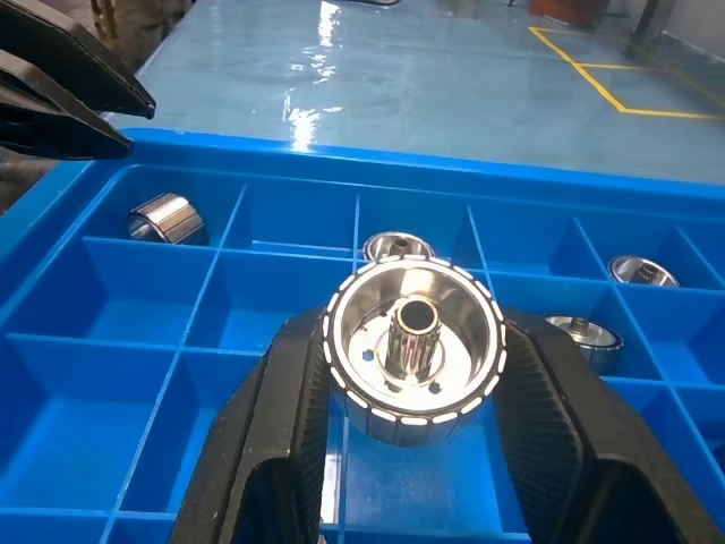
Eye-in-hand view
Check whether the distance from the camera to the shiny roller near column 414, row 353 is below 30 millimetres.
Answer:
no
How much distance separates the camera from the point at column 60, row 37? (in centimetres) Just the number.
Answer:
13.6
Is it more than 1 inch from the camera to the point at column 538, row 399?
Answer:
yes
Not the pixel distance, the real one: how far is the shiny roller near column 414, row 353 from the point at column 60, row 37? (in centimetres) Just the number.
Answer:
14.6
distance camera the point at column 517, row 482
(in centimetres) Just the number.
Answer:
7.7
